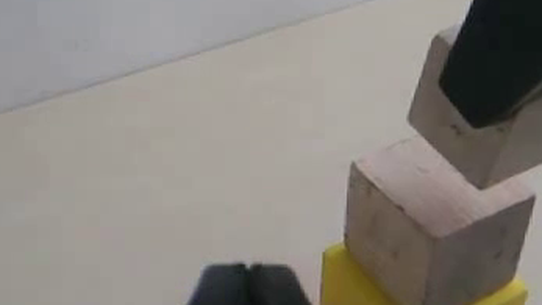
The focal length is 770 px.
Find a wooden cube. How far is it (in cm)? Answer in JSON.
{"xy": [435, 238], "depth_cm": 27.2}
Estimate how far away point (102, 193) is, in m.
0.581
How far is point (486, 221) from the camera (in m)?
0.280
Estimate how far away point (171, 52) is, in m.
0.723
